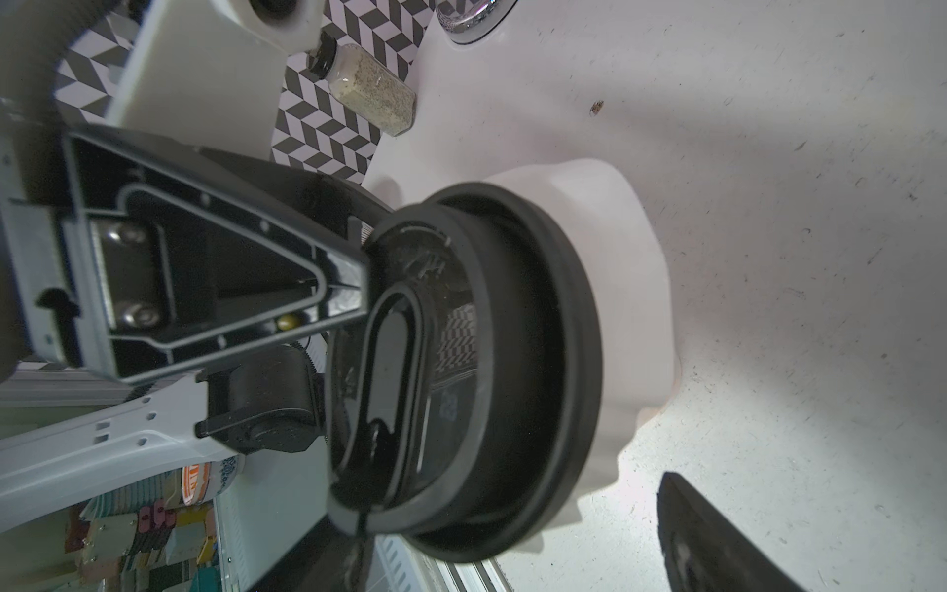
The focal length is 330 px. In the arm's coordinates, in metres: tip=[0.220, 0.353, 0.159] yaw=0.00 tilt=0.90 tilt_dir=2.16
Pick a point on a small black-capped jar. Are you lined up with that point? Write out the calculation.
Small black-capped jar: pixel (369, 96)
Spot straight below the gripper: (495, 496)
Error right in the image ≈ -0.232 m
Error up in the image ≈ 0.330 m
Image right, in the arm's axes = (cos(yaw), sin(yaw)) = (cos(0.00), sin(0.00)) = (1.000, 0.000)
Image up, in the arm's axes = (-sin(yaw), cos(yaw)) = (0.000, 1.000)
Move = error right × image right + error up × image up = -0.232 × (1.000, 0.000) + 0.330 × (0.000, 1.000) = (-0.232, 0.330) m
Target = tip + move = (0.220, 0.353) + (-0.232, 0.330) = (-0.012, 0.683) m
Distance to move = √((-0.232)² + 0.330²) = 0.403 m
Lined up (within 0.02 m)? 0.403 ≥ 0.02, so no
